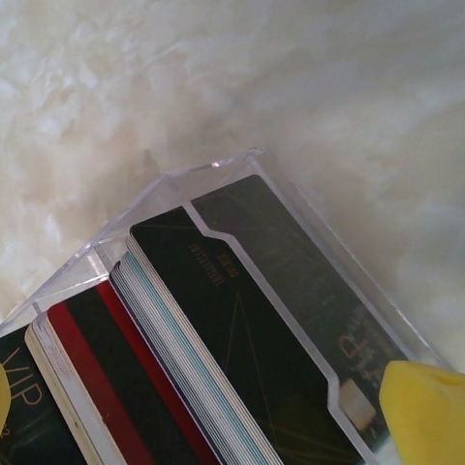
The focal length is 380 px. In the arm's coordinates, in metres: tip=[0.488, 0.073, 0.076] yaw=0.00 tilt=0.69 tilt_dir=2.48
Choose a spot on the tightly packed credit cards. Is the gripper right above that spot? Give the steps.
Tightly packed credit cards: at (251, 321)
Going straight down, the gripper lands at: (211, 370)
Offset right in the picture ≈ 0.006 m
Offset up in the picture ≈ 0.011 m
Picture right, in the arm's axes = (cos(yaw), sin(yaw)) = (cos(0.00), sin(0.00)) = (1.000, 0.000)
Picture up, in the arm's axes = (-sin(yaw), cos(yaw)) = (0.000, 1.000)
Move = offset right × picture right + offset up × picture up = 0.006 × (1.000, 0.000) + 0.011 × (0.000, 1.000) = (0.006, 0.011) m
Target = tip + move = (0.488, 0.073) + (0.006, 0.011) = (0.494, 0.084) m
Distance to move = √(0.006² + 0.011²) = 0.013 m
Lined up (within 0.02 m)? 0.013 < 0.02, so yes
